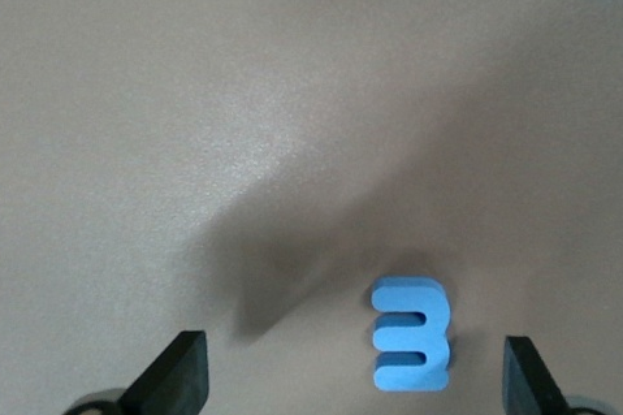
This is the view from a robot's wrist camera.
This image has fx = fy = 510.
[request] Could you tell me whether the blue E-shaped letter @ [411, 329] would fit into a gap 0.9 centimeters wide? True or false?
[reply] false
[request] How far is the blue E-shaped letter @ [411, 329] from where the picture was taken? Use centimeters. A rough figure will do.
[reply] It's about 16 centimeters away.
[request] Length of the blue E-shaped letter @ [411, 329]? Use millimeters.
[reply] It's 38 millimeters long.
